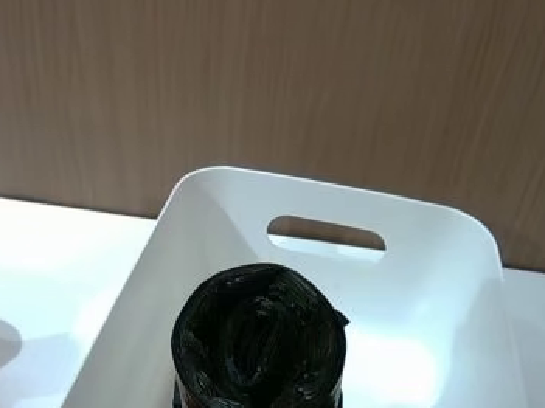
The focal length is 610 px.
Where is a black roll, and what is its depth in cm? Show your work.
Location: (260, 346)
Opposite edges: (177, 383), (339, 383)
Apparent span = 339 - 177 = 162 px
Physical span ~ 3.3 cm
Depth = focal length * physical span / apparent span = 610 * 3.3 / 162 = 12.4 cm
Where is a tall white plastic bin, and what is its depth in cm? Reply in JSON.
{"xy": [432, 356], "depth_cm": 40.6}
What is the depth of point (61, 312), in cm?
44.4
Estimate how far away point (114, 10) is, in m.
0.423
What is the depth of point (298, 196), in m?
0.390
